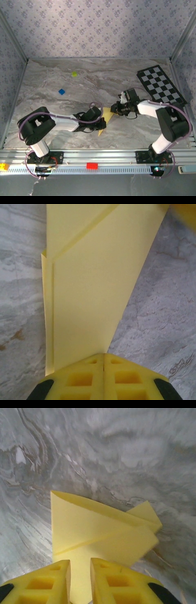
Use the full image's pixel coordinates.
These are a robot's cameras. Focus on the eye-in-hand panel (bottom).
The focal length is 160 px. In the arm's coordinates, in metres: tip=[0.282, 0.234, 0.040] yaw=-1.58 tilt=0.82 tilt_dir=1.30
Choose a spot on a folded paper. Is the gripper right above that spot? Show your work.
Folded paper: pixel (99, 531)
Spot straight below the gripper: (110, 548)
Error right in the picture ≈ -0.009 m
Error up in the picture ≈ 0.011 m
Picture right, in the arm's axes = (cos(yaw), sin(yaw)) = (cos(-1.58), sin(-1.58)) = (-0.009, -1.000)
Picture up, in the arm's axes = (-sin(yaw), cos(yaw)) = (1.000, -0.009)
Move = error right × picture right + error up × picture up = -0.009 × (-0.009, -1.000) + 0.011 × (1.000, -0.009) = (0.011, 0.009) m
Target = tip + move = (0.282, 0.234) + (0.011, 0.009) = (0.293, 0.243) m
Distance to move = √(0.011² + 0.009²) = 0.014 m
Lined up (within 0.02 m)? 0.014 < 0.02, so yes
